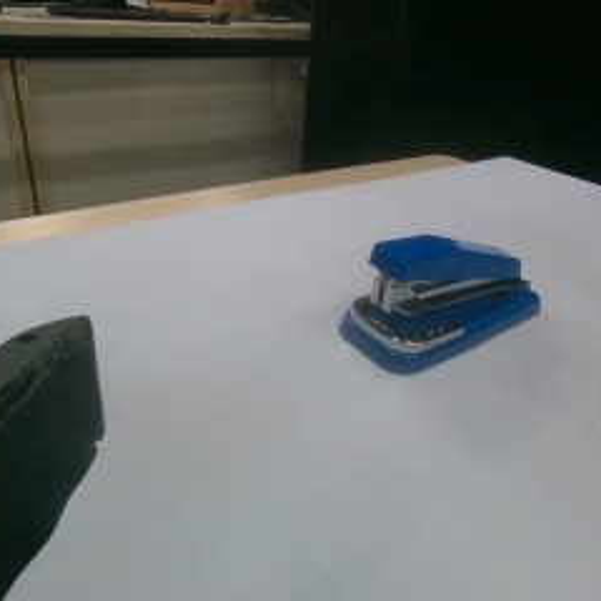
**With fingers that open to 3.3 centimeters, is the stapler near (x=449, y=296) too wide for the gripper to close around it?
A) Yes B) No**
A

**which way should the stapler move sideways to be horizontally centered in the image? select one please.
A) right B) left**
B

